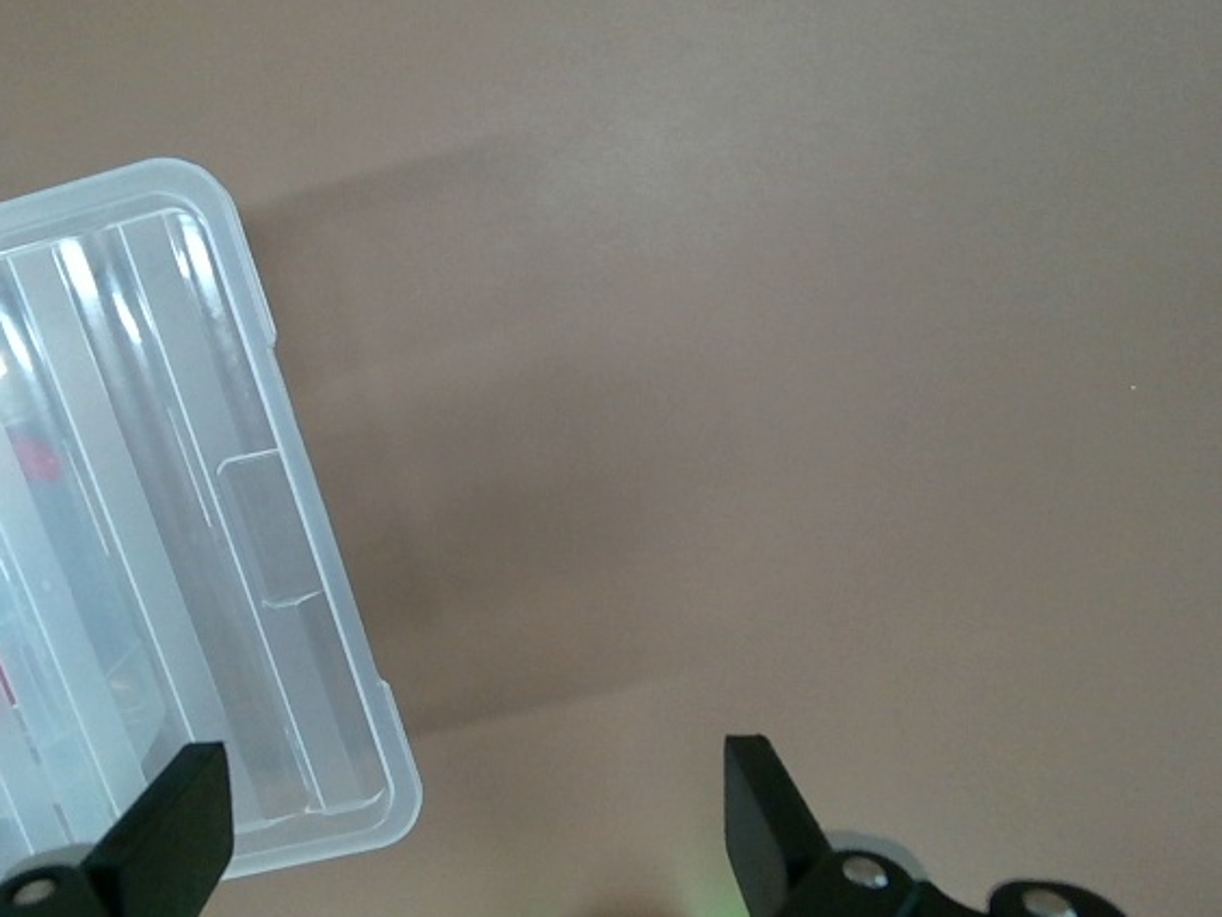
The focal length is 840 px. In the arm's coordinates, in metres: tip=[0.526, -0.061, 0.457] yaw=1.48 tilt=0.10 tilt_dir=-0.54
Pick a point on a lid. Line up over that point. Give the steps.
Lid: pixel (74, 551)
Going straight down, the gripper lands at: (539, 403)
Gap right in the image ≈ -0.274 m
Gap up in the image ≈ -0.067 m
Image right, in the arm's axes = (cos(yaw), sin(yaw)) = (cos(1.48), sin(1.48)) = (0.091, 0.996)
Image up, in the arm's axes = (-sin(yaw), cos(yaw)) = (-0.996, 0.091)
Move = gap right × image right + gap up × image up = -0.274 × (0.091, 0.996) + (-0.067) × (-0.996, 0.091) = (0.042, -0.279) m
Target = tip + move = (0.526, -0.061) + (0.042, -0.279) = (0.568, -0.340) m
Distance to move = √(0.042² + (-0.279)²) = 0.282 m
Lined up already (within 0.02 m)? 0.282 ≥ 0.02, so no
